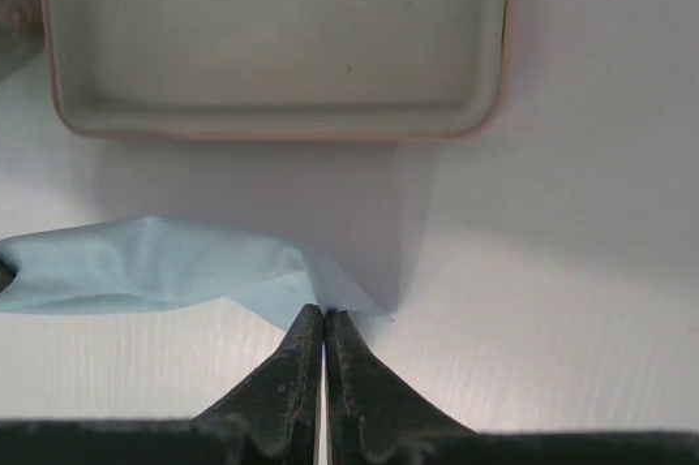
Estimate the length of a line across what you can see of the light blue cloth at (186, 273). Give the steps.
True size ≈ 2.6 cm
Opposite edges: (185, 306), (190, 222)
Size in the image = √((190 - 185)² + (306 - 222)²) = 84 px
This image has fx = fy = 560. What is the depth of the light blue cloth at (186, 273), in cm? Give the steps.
Distance from the camera = focal length · true size / size in the image = 560 · 2.6 / 84 = 17.3 cm
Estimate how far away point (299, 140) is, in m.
0.19
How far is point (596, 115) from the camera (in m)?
0.16
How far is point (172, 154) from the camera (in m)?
0.21
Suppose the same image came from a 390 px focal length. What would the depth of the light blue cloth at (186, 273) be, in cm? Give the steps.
Distance from the camera = focal length · true size / size in the image = 390 · 2.6 / 84 = 12.1 cm
